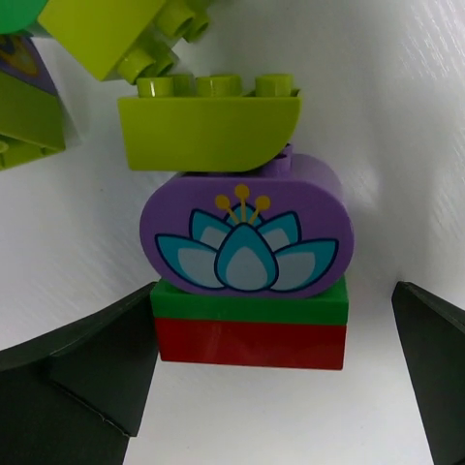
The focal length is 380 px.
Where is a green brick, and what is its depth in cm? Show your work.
Location: (325, 309)
Edge pixels: (151, 301), (348, 301)
Size in pixels = 348 − 151 = 197 px
True size ≈ 6.3 cm
Depth = focal length × true size / size in pixels = 380 × 6.3 / 197 = 12.2 cm
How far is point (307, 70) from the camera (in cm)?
11.8
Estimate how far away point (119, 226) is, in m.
0.14
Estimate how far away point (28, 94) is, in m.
0.11
